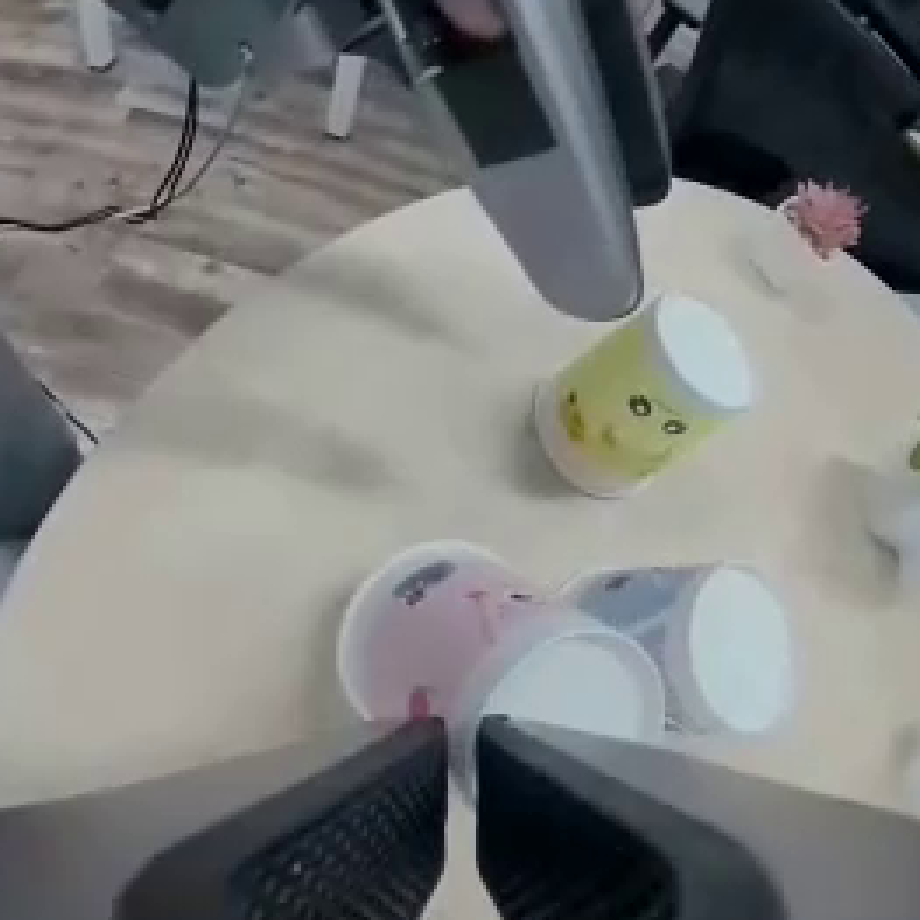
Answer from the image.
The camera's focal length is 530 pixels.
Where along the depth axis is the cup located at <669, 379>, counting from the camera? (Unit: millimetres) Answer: Looks like 178 millimetres.
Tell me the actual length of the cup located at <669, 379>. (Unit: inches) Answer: Roughly 3.7 inches at its longest.
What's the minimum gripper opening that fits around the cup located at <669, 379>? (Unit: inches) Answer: Around 2.1 inches, I'd say.
